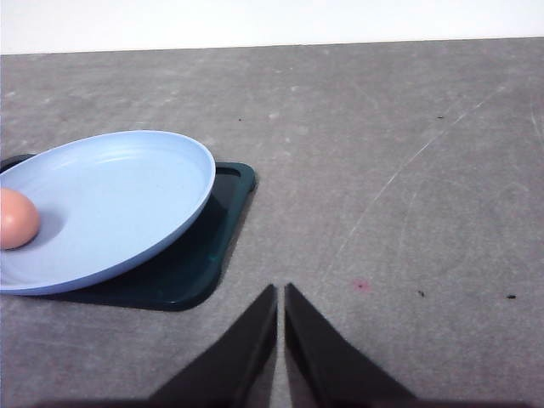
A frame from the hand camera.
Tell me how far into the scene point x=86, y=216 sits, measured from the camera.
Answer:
The depth is 315 mm.
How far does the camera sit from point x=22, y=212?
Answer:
It's roughly 274 mm from the lens.
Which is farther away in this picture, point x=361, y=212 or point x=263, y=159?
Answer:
Point x=263, y=159, I'd say.
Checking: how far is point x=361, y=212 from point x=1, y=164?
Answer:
Roughly 360 mm in a straight line.
